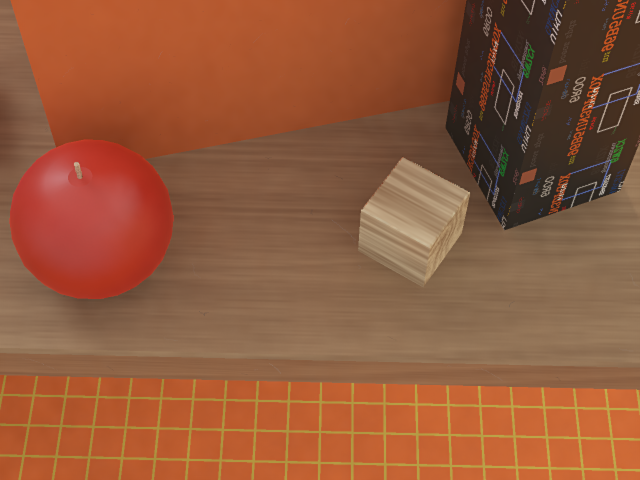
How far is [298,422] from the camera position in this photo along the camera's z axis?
4.587 feet

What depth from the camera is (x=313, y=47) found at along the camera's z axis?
59.5 cm

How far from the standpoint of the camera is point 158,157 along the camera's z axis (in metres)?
0.639

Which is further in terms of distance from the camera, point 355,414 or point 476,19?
point 355,414

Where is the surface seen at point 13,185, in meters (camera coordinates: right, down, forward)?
(-0.169, -0.030, 0.628)

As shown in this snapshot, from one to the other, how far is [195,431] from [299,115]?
822 mm

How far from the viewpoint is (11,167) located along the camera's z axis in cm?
63.4

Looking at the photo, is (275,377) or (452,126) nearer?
(275,377)

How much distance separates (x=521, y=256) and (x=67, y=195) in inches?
9.38

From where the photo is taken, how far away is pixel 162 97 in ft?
1.963

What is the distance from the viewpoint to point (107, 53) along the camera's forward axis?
0.561m

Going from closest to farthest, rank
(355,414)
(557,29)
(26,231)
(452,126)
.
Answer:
(557,29), (26,231), (452,126), (355,414)

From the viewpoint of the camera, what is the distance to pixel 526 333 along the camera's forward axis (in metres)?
0.582

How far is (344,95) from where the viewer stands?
63.5 cm

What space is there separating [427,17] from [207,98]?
0.124 meters

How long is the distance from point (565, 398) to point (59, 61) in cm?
100.5

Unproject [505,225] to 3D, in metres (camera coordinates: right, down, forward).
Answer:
(0.099, -0.008, 0.610)

